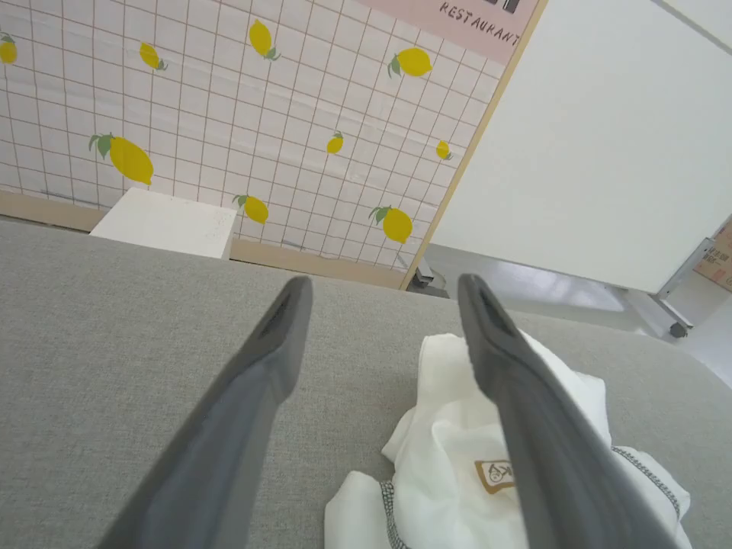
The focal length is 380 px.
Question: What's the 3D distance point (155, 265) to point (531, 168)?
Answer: 41 inches

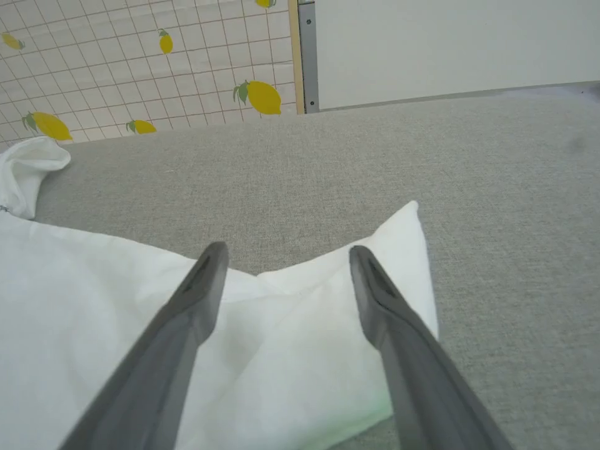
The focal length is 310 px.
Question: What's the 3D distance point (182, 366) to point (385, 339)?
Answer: 2 inches

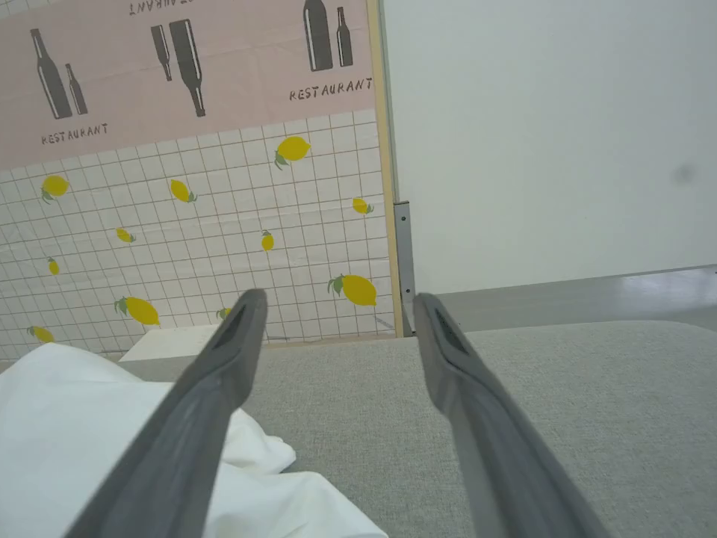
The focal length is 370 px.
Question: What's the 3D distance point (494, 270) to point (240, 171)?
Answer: 29 inches

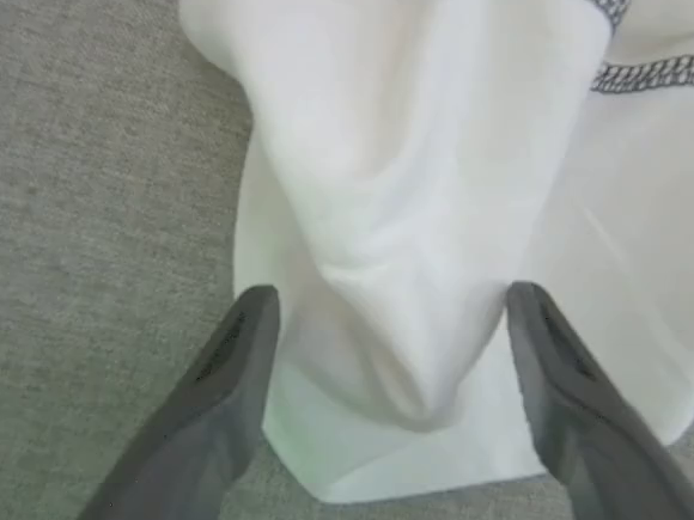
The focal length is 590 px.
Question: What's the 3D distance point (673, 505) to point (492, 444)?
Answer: 2 inches

